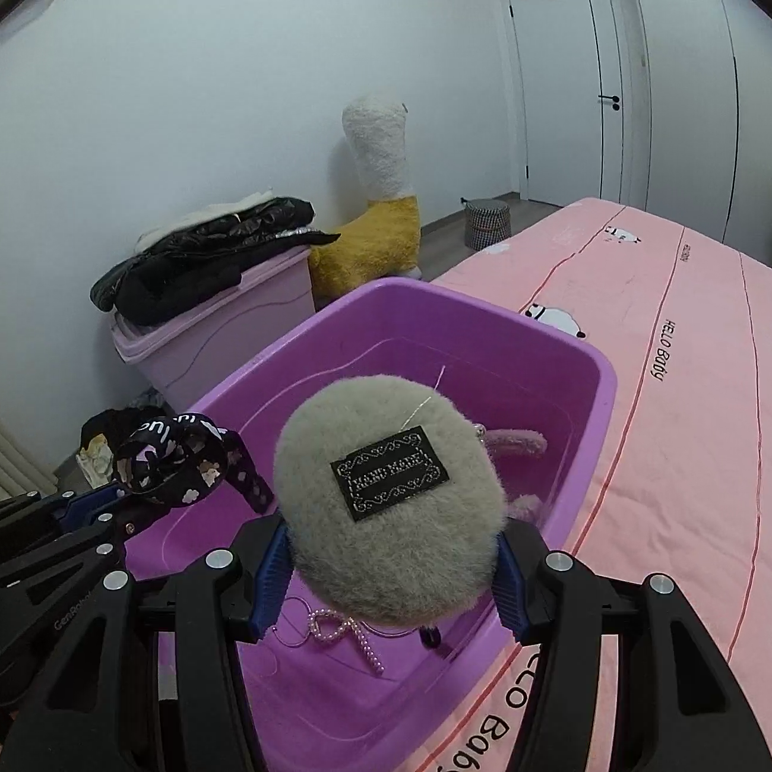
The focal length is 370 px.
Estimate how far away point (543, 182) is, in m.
2.35
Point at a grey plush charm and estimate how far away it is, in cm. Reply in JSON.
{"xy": [391, 497], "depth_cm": 8.9}
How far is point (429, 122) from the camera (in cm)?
170.8
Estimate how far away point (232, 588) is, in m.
0.07
